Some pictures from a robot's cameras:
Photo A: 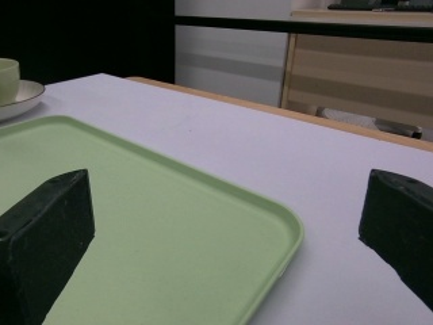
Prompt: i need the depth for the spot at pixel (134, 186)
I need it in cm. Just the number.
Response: 27.0

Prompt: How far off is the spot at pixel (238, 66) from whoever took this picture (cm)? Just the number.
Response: 180.0

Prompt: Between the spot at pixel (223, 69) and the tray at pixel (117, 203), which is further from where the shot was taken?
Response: spot at pixel (223, 69)

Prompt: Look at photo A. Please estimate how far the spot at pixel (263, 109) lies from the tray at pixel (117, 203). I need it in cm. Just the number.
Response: 36.9

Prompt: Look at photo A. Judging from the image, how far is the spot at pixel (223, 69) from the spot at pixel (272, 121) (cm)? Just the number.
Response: 151.3

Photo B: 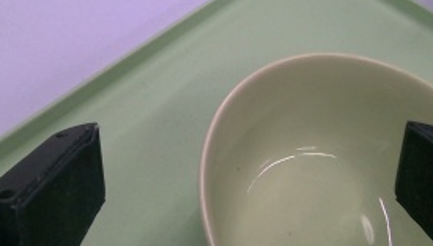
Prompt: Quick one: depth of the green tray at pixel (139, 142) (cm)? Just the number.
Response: 17.9

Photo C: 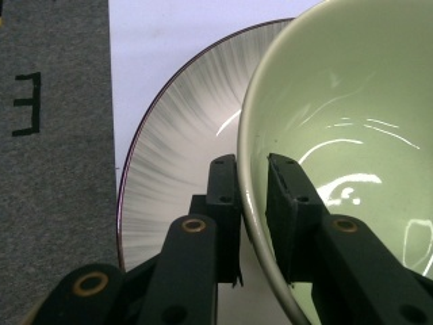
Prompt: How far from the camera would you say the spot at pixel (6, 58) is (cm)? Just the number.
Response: 83.2

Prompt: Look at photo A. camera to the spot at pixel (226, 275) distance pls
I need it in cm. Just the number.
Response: 18.7

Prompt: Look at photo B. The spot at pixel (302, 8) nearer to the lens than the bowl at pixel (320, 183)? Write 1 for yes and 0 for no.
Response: 0

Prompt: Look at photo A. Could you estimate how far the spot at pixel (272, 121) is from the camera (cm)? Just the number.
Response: 44.1

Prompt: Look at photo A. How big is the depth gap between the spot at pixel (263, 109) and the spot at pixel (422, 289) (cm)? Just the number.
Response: 47.6

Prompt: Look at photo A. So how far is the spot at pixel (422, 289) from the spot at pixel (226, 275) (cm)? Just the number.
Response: 13.2

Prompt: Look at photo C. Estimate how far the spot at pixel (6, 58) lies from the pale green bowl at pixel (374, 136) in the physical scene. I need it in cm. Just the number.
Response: 101.1

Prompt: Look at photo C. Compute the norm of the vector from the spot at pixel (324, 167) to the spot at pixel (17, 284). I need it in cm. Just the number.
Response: 77.0

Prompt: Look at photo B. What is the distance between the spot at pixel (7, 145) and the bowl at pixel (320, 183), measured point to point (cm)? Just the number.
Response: 15.8

